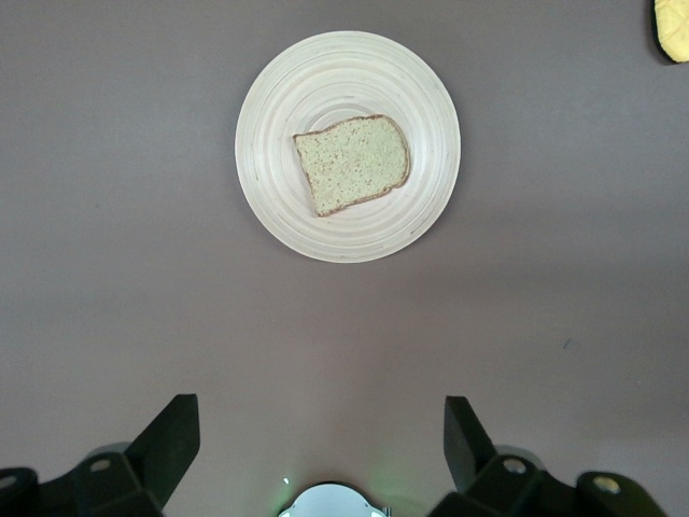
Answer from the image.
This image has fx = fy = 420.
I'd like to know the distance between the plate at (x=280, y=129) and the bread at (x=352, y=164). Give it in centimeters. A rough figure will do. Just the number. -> 11
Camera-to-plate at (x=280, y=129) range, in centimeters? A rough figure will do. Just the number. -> 58
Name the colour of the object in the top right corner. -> The object in the top right corner is pale yellow.
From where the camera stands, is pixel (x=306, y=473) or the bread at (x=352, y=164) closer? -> bread at (x=352, y=164)
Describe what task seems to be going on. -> The robot seems to be getting ready to handle a slice of bread on a plate.
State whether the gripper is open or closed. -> It's open.
